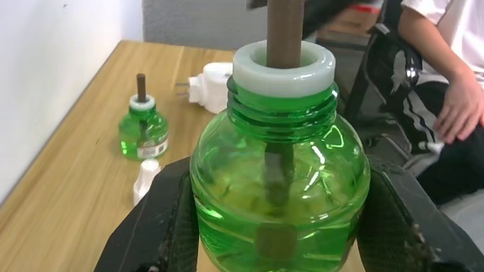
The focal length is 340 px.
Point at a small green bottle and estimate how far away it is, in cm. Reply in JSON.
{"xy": [143, 132], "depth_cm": 29.9}
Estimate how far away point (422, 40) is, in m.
0.870
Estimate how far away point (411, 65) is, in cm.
87.6
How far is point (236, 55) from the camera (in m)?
0.070
